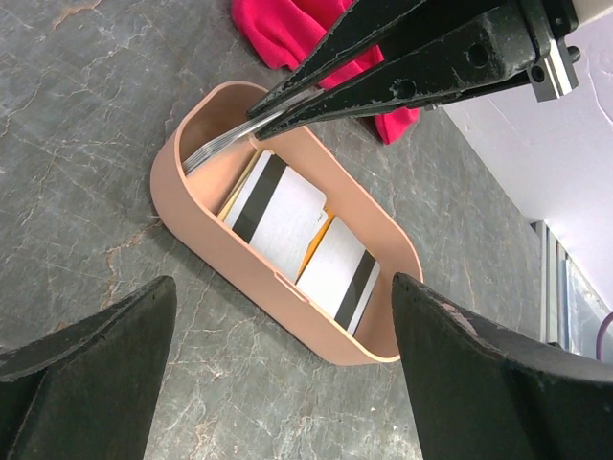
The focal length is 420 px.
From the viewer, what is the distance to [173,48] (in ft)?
0.885

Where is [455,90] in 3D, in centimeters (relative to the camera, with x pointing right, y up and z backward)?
(5.4, 5.1, -15.2)

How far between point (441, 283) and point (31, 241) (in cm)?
33.1

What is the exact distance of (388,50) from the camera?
167 mm

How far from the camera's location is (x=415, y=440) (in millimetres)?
301

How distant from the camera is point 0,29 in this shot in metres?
0.198

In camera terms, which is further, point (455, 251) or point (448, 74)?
point (455, 251)

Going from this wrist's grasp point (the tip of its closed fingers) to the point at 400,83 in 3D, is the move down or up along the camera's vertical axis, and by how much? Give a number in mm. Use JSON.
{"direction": "up", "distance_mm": 77}

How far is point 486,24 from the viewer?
0.131m

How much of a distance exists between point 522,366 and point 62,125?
22.2 cm

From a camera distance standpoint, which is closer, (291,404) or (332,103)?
(332,103)

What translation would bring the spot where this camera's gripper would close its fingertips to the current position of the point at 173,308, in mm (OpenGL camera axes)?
(-37, -8, 6)

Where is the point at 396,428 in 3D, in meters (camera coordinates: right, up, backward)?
(0.062, -0.139, -0.292)

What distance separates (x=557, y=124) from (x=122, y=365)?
59.7 cm

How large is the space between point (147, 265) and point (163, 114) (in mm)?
96

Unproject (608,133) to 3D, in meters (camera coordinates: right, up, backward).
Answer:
(0.373, 0.119, -0.526)

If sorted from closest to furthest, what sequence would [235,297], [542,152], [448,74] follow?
1. [448,74]
2. [235,297]
3. [542,152]

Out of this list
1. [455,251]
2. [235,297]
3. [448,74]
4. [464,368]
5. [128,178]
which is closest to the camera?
[464,368]

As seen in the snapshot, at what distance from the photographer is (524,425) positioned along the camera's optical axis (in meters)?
0.067

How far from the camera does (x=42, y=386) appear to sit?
2.55 inches

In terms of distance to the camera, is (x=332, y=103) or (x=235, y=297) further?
(x=235, y=297)

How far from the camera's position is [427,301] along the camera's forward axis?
0.113m

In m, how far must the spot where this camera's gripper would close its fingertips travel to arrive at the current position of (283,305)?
0.084

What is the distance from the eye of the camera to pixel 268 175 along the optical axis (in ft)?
0.877

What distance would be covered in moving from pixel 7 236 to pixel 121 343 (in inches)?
4.63

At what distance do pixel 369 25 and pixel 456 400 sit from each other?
134 millimetres

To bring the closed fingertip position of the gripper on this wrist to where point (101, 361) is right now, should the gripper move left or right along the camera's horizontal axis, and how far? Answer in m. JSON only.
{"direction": "left", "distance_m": 0.035}
